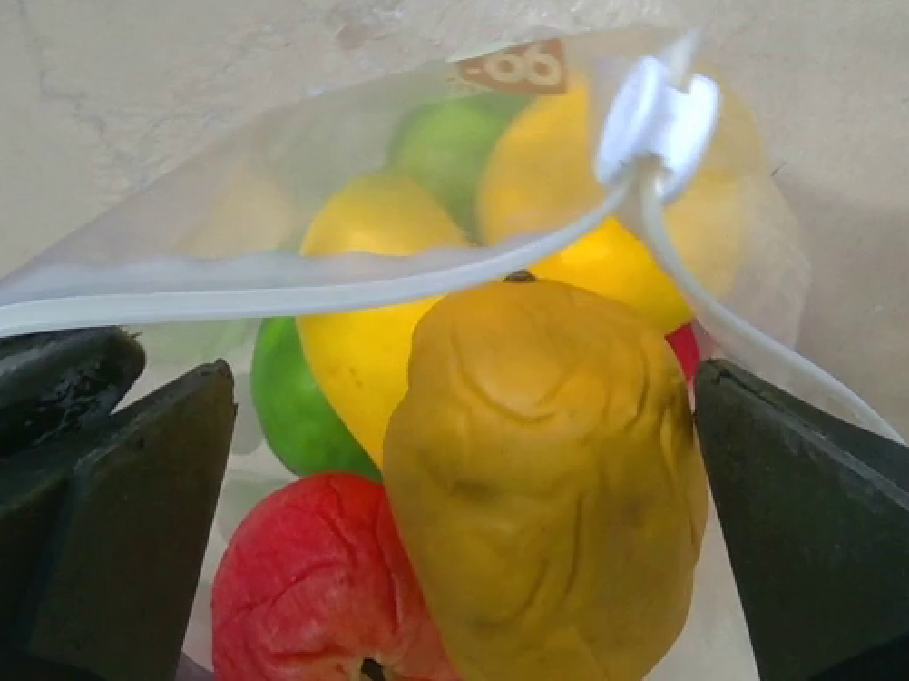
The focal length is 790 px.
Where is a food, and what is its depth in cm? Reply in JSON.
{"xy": [541, 454], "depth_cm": 11.7}
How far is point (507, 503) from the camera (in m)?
0.118
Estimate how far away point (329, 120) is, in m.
0.346
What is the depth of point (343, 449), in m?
0.232
